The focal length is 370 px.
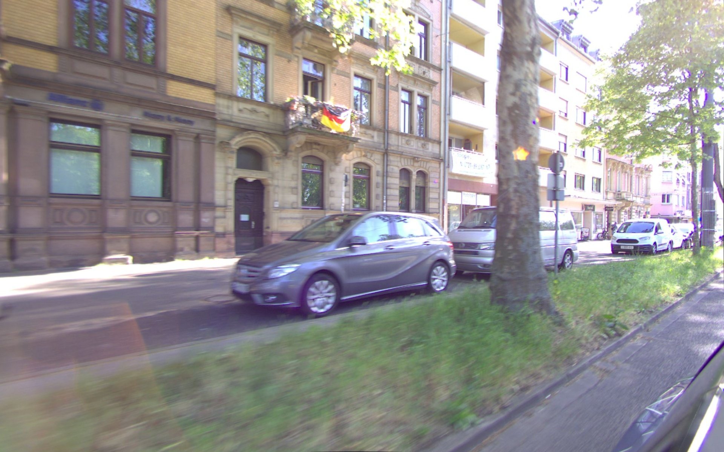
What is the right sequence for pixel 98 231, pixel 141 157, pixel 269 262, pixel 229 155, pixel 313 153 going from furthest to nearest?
pixel 313 153 → pixel 229 155 → pixel 141 157 → pixel 98 231 → pixel 269 262

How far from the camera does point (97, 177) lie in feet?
35.9

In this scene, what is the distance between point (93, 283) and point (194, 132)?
5718 millimetres

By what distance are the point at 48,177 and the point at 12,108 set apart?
5.73ft

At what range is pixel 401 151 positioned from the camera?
57.5ft

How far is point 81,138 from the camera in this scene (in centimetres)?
1063

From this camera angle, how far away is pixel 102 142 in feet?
34.9

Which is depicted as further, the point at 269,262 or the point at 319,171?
the point at 319,171

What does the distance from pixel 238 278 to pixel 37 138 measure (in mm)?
8106

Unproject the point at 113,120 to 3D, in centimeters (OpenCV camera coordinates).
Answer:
(-690, -277, 1061)

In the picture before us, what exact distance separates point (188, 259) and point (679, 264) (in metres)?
14.6

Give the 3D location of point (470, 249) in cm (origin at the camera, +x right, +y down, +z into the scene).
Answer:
(270, 63, 891)

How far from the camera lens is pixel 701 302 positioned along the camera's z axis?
721 cm

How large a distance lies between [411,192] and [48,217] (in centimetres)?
1394

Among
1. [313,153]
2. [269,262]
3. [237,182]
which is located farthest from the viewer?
[313,153]

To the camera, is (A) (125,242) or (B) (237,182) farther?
(B) (237,182)

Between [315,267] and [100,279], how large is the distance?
19.9 feet

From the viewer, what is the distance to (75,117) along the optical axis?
10216 millimetres

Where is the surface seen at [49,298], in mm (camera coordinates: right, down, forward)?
(-5315, 1277, 6465)

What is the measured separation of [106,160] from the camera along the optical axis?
10.7 m

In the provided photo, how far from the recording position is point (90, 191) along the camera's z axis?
10.8 metres

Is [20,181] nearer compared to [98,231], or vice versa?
[20,181]

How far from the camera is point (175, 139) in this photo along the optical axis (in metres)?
11.8
